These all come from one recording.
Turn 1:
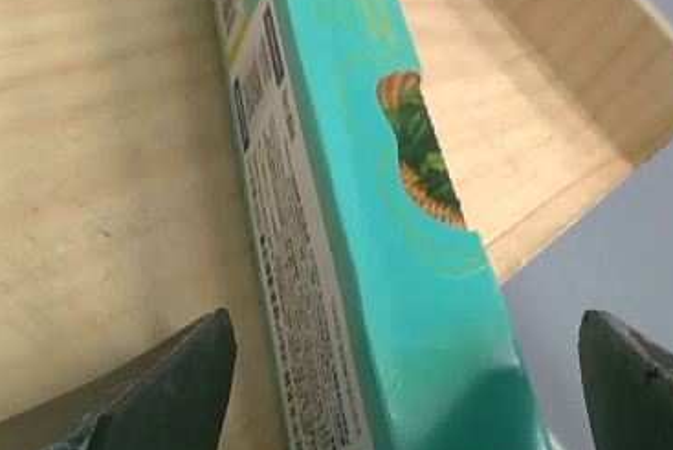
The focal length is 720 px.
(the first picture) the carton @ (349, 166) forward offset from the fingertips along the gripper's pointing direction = 1 inch.
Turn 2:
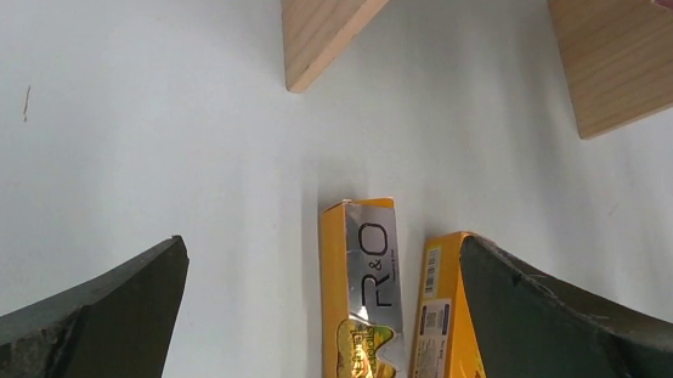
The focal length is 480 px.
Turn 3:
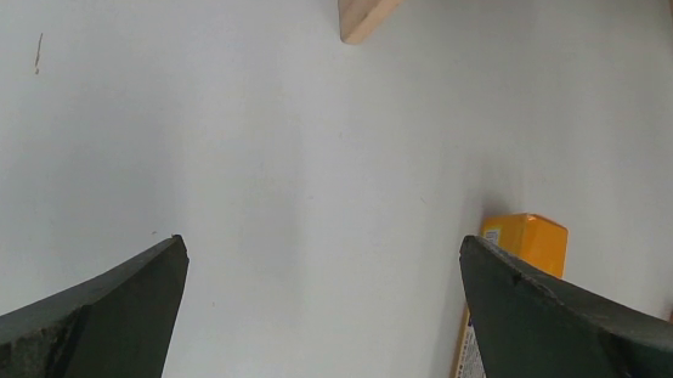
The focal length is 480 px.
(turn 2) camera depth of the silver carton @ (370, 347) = 13 inches.
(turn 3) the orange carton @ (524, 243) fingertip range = 9 inches.
